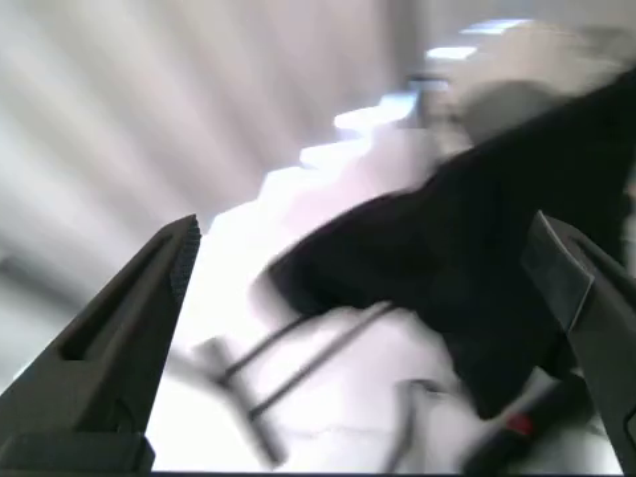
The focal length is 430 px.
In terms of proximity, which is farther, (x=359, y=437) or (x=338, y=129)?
(x=338, y=129)

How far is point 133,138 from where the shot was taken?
118.2 centimetres

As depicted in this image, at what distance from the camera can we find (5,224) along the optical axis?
110.4 centimetres

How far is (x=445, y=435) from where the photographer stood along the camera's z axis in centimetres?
95.9

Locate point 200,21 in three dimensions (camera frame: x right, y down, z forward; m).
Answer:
(-0.295, -0.550, 1.100)

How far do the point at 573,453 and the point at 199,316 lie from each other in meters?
1.002

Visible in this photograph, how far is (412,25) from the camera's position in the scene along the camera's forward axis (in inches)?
61.64

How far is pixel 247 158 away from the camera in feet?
4.834

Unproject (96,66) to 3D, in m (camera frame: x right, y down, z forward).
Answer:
(-0.519, -0.403, 1.022)

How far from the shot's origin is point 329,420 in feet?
3.425

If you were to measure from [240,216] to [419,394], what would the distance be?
0.817 metres

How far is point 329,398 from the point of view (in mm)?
1075

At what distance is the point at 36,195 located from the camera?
1111mm

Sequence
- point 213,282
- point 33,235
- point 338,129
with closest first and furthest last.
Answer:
point 33,235, point 213,282, point 338,129

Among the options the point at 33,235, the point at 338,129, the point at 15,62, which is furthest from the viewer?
the point at 338,129

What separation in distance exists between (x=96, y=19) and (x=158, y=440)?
1.031 metres

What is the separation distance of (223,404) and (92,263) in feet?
1.975

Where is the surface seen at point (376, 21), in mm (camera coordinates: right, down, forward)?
(204, -741, 1468)

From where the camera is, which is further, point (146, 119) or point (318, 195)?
point (318, 195)

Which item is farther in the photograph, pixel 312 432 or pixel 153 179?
pixel 153 179

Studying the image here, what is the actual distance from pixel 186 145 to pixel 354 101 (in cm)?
66.2

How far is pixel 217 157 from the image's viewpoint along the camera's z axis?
1.388 meters

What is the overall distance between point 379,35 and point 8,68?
1.111m
